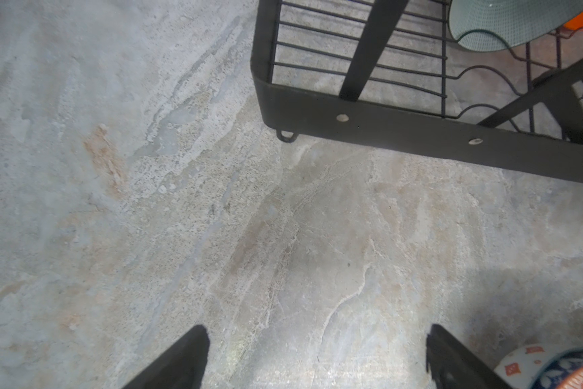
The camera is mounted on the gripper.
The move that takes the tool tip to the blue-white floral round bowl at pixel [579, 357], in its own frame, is 17.0 centimeters right, 5.8 centimeters down and 2.6 centimeters forward.
